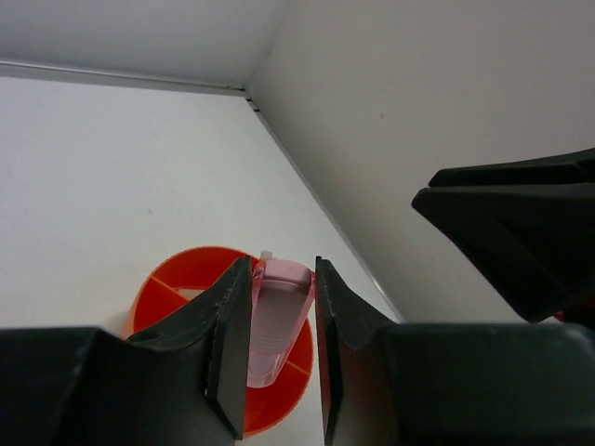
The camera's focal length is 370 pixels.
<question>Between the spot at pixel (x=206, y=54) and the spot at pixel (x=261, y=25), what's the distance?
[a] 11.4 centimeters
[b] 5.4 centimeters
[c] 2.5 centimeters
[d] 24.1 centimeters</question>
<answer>a</answer>
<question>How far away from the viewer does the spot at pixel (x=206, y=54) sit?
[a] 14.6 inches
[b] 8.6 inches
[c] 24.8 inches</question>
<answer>c</answer>
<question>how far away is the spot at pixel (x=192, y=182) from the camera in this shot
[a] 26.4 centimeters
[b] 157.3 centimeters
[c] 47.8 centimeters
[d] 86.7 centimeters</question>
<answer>c</answer>
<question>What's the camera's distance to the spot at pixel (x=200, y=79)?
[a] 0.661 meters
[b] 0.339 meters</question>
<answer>a</answer>
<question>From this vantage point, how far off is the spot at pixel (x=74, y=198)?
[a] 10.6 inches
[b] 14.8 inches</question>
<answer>b</answer>
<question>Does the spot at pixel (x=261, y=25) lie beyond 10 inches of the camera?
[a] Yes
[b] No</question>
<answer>a</answer>
